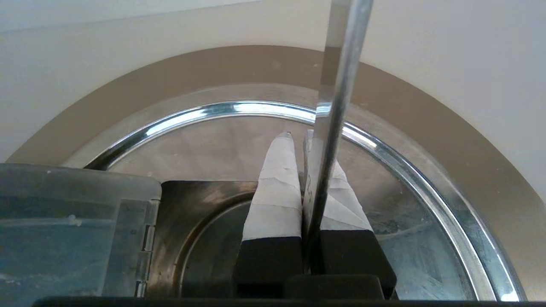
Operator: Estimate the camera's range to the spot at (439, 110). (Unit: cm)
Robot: 15.5 cm.
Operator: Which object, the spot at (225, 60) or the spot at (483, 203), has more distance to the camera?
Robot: The spot at (225, 60).
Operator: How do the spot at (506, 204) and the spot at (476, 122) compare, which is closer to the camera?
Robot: The spot at (506, 204).
